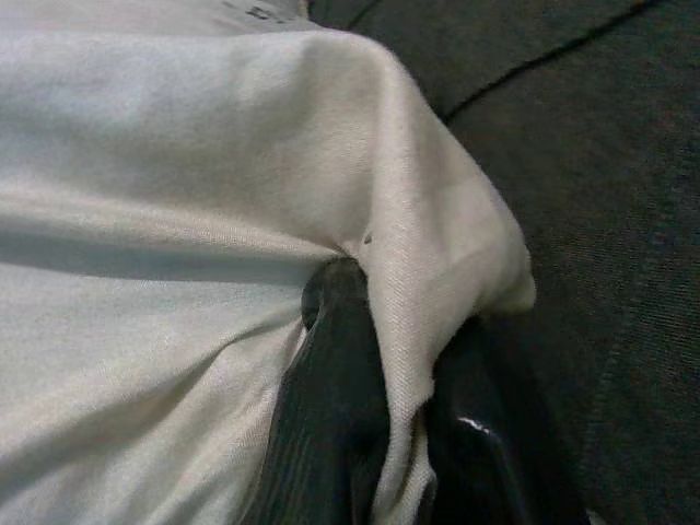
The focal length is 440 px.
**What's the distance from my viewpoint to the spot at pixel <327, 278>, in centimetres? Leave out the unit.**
7.4

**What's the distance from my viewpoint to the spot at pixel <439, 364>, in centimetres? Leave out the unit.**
6.1

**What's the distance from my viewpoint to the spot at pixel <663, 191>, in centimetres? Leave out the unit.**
16.1

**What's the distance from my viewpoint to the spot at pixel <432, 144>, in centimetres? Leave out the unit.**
7.5

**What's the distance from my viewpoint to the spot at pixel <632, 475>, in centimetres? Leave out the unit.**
15.2

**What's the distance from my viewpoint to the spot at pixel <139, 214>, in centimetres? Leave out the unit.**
8.9

